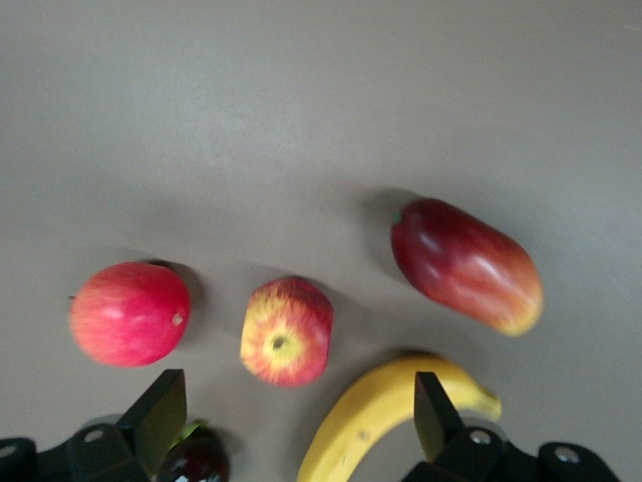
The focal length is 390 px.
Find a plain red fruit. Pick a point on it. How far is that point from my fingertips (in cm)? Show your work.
Where the fingertips would meet: at (299, 392), depth: about 16.4 cm
Plain red fruit: at (128, 312), depth: about 25.6 cm
Forward = object depth - fingertip depth = 25.6 - 16.4 = 9.2 cm
Right of the fingertips: about -11.9 cm
Down from the fingertips: about -1.8 cm
Distance = sqrt(forward^2 + right^2 + down^2) = sqrt(9.2^2 + (-11.9)^2 + (-1.8)^2) = 15.1 cm
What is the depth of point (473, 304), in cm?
26.1
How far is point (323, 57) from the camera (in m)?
0.28
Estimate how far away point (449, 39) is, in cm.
27.5
